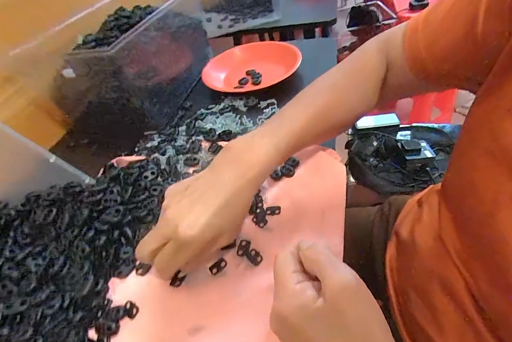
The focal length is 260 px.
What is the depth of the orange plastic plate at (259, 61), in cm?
52.6
